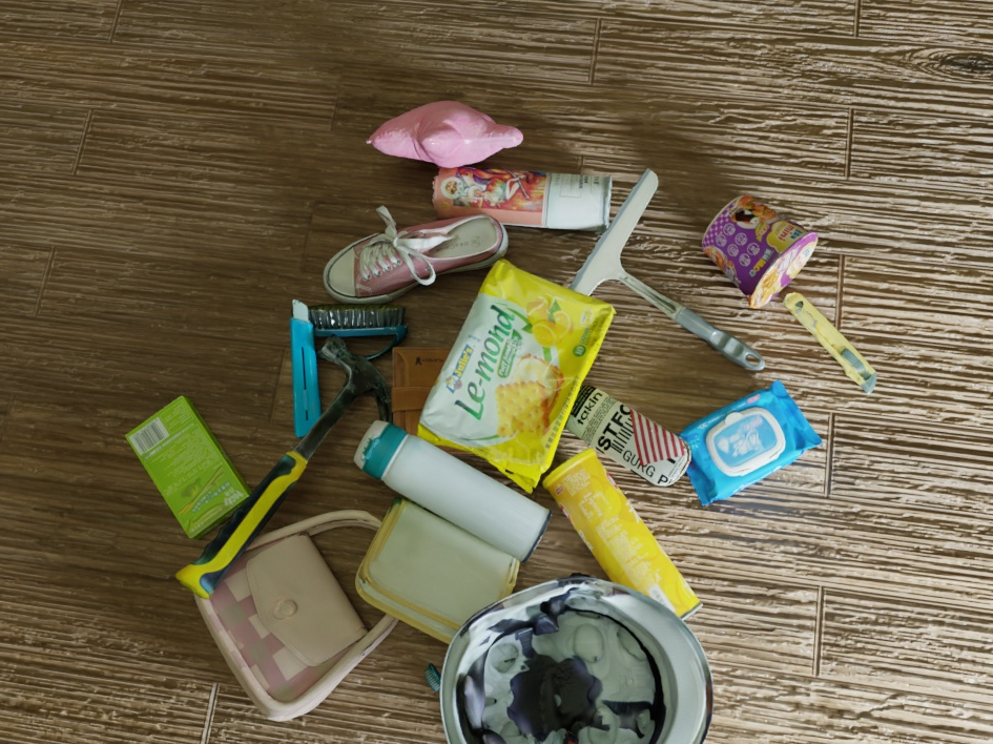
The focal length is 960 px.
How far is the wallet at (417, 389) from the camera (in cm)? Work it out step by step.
Edges: (419, 347), (416, 434)
Real span parallel to the image plane: about 10.4 cm
Span in the image = sqrt((419 - 416)^2 + (434 - 347)^2) = 87 px
Distance from the camera = focal length * real span / span in the image = 960 * 10.4 / 87 = 114.8 cm
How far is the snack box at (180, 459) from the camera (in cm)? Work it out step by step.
Edges: (150, 416), (220, 523)
Real span parallel to the image plane: about 15.4 cm
Span in the image = sqrt((220 - 150)^2 + (523 - 416)^2) = 128 px
Distance from the camera = focal length * real span / span in the image = 960 * 15.4 / 128 = 115.5 cm
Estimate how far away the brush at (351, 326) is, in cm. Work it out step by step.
Edges: (311, 330), (406, 333)
Real span parallel to the image plane: about 11.5 cm
Span in the image = sqrt((406 - 311)^2 + (333 - 330)^2) = 95 px
Distance from the camera = focal length * real span / span in the image = 960 * 11.5 / 95 = 116.2 cm
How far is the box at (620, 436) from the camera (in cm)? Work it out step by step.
Edges: (573, 405), (685, 471)
Real span parallel to the image plane: about 14.8 cm
Span in the image = sqrt((685 - 573)^2 + (471 - 405)^2) = 130 px
Distance from the camera = focal length * real span / span in the image = 960 * 14.8 / 130 = 109.3 cm
